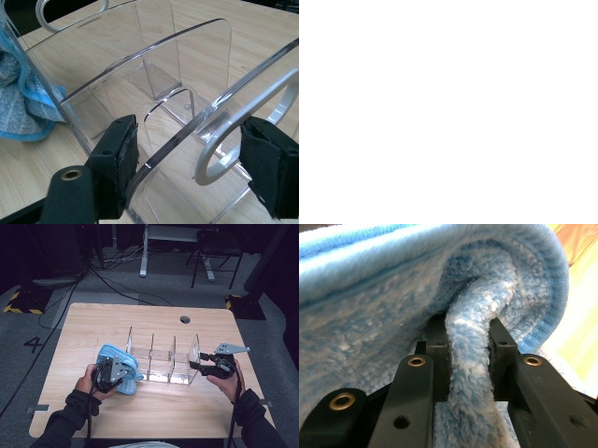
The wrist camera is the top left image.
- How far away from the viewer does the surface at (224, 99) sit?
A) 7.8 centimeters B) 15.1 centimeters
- A
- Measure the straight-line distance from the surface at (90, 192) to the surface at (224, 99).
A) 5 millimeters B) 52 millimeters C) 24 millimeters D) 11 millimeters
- B
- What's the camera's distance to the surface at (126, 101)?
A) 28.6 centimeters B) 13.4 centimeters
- A
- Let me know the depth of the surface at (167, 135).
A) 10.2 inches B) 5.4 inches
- A
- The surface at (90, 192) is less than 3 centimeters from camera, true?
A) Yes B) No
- B
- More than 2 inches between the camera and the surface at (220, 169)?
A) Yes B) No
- A
